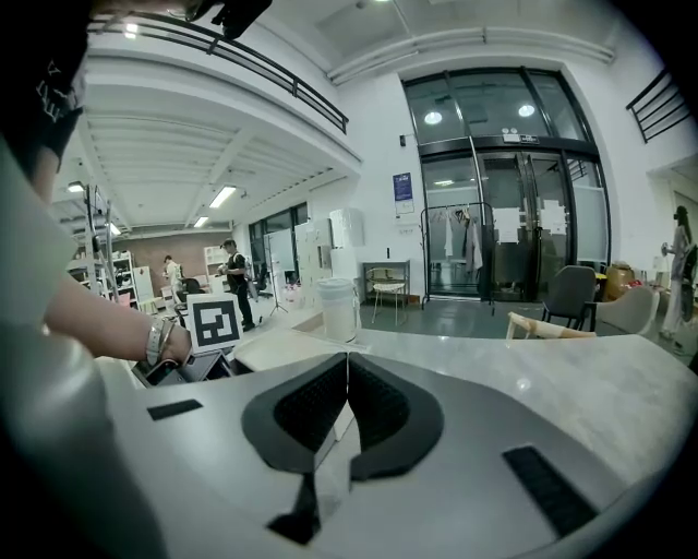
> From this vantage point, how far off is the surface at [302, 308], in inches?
The depth is 136.1 in.
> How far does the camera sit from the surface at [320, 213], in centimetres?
Looks like 330.8 cm.
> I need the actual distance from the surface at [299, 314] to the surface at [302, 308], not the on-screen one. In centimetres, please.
Approximately 37.3 cm.
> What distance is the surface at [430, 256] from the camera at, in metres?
That's 2.569 m.
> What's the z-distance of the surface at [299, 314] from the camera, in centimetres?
Estimated at 309.2 cm.
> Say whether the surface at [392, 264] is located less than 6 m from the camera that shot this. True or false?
True
